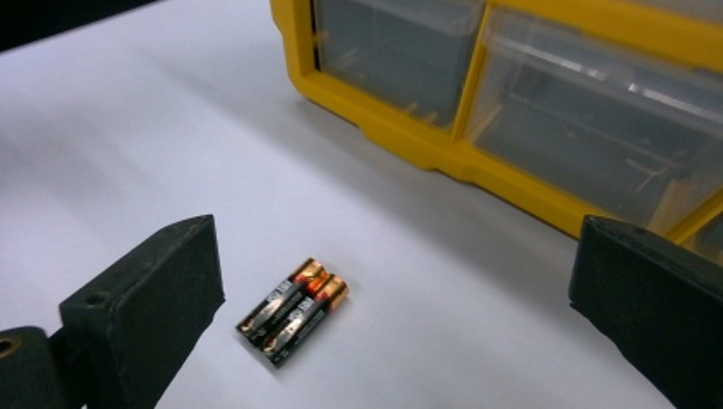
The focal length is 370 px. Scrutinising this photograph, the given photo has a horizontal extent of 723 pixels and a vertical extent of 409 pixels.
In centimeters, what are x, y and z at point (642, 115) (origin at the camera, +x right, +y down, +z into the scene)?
(12.0, -3.8, 15.7)

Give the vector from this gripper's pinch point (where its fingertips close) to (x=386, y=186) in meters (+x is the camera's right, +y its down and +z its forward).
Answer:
(0.007, -0.018, 0.123)

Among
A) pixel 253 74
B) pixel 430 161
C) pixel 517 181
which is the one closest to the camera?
pixel 517 181

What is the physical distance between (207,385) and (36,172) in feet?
0.625

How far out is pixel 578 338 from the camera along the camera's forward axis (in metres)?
0.175

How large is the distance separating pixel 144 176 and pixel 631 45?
264mm

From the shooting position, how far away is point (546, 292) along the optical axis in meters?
0.190

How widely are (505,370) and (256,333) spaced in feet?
0.371

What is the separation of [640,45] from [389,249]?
14.0 cm

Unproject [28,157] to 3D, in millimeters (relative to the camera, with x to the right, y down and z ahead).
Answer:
(-223, -31, 246)

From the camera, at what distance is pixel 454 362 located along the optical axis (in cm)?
16.8

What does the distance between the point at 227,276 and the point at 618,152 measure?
7.92 inches

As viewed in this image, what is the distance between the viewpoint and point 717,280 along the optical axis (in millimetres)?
63

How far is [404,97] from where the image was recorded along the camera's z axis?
23.9 cm

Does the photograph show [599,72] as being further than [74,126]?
No

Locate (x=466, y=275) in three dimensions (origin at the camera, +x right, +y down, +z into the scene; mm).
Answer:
(56, 38, 196)

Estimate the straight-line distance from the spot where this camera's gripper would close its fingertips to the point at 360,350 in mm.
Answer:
85

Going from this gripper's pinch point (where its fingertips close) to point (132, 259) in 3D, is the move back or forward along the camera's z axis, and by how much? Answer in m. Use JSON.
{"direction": "back", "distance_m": 0.043}

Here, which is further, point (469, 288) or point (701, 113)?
point (469, 288)

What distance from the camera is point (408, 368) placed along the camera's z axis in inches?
6.53

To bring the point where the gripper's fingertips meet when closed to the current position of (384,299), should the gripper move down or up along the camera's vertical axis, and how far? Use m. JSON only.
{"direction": "down", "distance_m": 0.041}

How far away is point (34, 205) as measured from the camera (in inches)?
8.71

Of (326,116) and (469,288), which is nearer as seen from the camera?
(469,288)

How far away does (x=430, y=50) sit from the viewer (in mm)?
205

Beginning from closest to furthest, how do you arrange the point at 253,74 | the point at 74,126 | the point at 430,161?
the point at 430,161, the point at 74,126, the point at 253,74

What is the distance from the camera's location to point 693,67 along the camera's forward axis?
0.425ft

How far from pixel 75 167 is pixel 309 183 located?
155mm
